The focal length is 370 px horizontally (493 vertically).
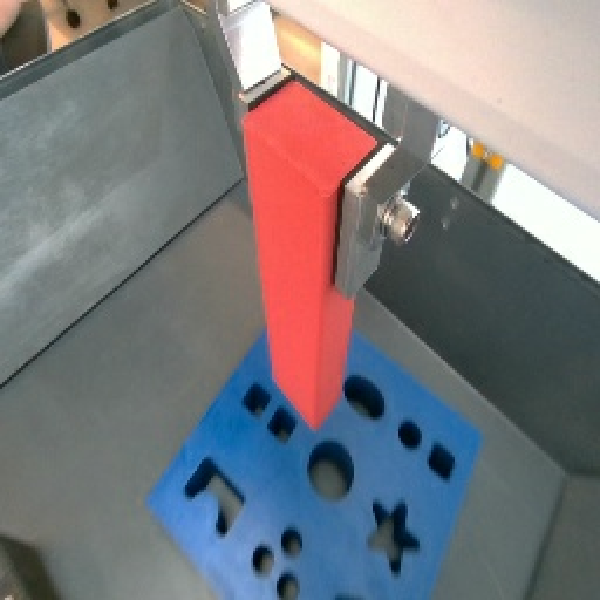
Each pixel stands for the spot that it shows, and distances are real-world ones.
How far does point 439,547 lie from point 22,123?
0.563 metres

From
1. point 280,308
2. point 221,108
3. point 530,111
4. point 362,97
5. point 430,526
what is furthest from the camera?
point 221,108

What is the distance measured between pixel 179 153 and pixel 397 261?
32.8cm

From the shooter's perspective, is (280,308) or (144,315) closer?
(280,308)

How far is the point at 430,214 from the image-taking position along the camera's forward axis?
1.312 feet

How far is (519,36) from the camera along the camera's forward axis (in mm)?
60

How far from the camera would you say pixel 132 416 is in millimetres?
411

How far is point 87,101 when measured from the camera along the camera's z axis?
0.468m

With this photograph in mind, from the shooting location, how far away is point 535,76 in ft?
0.197

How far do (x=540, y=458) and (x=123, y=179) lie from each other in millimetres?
566

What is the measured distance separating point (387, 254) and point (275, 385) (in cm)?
18.9

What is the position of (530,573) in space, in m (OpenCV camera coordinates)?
(0.228, 0.197, 0.347)

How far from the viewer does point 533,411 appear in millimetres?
391

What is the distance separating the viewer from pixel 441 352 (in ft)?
1.454

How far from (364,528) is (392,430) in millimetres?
75

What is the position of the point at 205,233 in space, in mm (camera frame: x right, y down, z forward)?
(-128, -72, 530)

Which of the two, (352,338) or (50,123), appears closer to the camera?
(352,338)

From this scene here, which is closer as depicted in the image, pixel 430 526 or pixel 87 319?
pixel 430 526

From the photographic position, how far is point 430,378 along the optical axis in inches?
17.12

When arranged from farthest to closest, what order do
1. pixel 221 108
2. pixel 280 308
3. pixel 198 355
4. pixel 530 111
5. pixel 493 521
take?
pixel 221 108 > pixel 198 355 > pixel 493 521 > pixel 280 308 > pixel 530 111

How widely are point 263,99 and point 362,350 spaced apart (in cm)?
29.6

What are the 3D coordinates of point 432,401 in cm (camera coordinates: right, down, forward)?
(14.0, 7.7, 36.7)

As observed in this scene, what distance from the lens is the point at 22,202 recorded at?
1.417 ft
